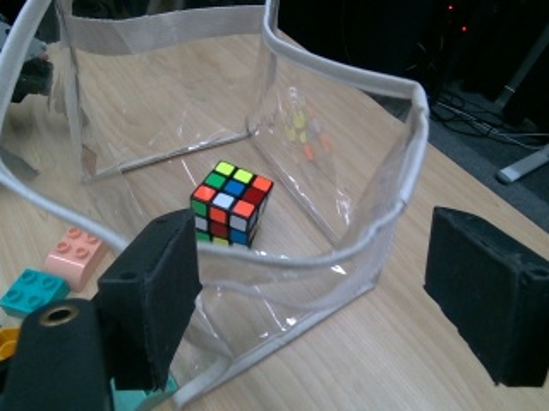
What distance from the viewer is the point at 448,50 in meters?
1.787

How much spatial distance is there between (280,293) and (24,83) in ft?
1.075

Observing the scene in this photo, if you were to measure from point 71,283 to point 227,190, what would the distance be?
145mm

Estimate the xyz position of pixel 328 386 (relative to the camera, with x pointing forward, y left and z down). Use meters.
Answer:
(0.288, -0.042, 0.140)

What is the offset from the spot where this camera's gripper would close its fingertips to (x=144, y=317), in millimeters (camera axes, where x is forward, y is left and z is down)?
(-46, 34, 13)

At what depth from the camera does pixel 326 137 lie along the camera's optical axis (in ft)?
1.636

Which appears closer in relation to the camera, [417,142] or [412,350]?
[417,142]

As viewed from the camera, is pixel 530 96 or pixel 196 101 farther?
pixel 530 96

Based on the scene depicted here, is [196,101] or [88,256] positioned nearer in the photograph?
[88,256]

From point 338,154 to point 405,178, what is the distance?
319 millimetres

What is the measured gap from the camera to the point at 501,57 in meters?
1.881

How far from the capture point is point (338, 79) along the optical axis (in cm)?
20.9

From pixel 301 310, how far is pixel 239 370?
7.4cm

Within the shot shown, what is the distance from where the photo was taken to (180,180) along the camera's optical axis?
40.2 cm

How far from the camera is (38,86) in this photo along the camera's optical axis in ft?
1.260

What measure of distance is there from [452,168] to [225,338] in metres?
0.378

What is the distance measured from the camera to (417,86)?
0.189 m

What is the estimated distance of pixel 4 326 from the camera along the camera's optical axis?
0.912ft

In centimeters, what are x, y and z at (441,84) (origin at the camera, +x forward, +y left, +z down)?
(156.7, -71.1, -51.4)

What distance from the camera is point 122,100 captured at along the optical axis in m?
0.479

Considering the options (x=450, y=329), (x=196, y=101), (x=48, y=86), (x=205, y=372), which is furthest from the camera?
(x=196, y=101)

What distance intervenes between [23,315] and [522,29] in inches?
88.25

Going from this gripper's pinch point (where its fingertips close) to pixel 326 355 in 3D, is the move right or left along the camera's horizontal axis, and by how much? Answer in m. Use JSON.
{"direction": "right", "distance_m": 0.032}

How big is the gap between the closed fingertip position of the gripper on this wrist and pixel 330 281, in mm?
249

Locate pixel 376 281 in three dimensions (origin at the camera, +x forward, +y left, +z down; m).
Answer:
(0.357, -0.098, 0.073)

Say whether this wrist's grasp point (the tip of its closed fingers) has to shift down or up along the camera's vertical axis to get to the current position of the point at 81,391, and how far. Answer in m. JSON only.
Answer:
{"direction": "down", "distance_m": 0.017}

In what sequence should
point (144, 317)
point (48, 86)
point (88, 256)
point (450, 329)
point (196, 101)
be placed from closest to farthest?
point (144, 317) → point (88, 256) → point (450, 329) → point (48, 86) → point (196, 101)
